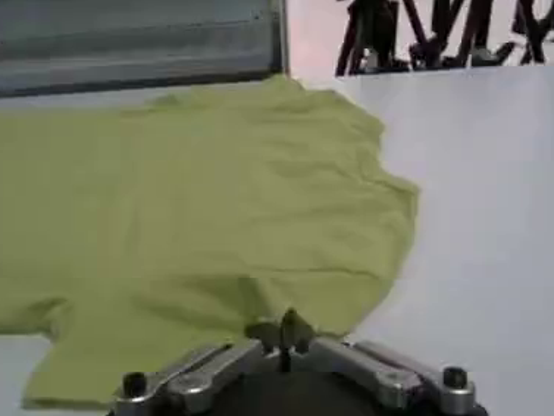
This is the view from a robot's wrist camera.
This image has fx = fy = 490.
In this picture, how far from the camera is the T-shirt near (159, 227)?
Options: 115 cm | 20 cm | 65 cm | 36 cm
36 cm
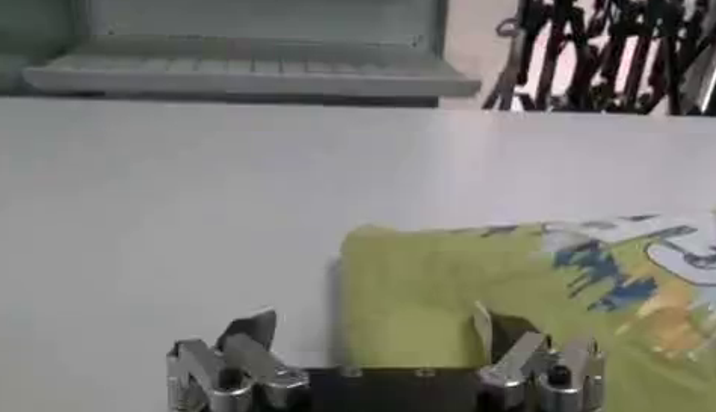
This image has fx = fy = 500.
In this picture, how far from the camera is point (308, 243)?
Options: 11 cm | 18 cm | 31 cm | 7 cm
31 cm
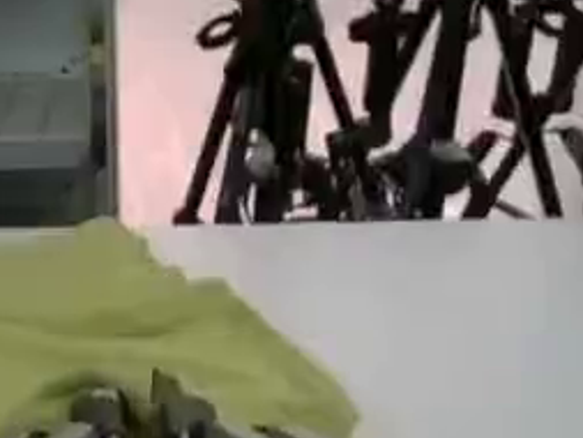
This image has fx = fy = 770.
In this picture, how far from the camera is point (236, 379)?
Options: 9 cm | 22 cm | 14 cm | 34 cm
34 cm
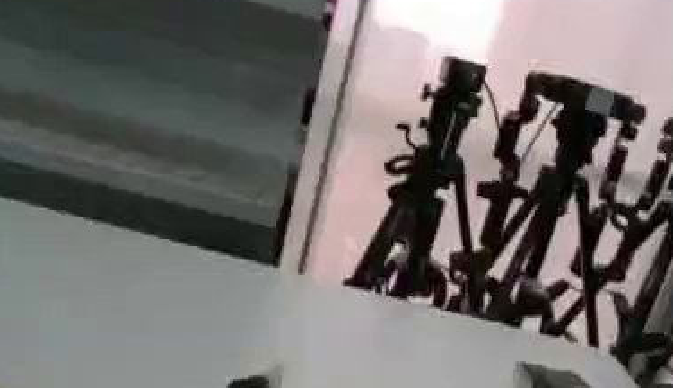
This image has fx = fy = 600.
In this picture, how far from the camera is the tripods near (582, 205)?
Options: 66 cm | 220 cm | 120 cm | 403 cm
120 cm
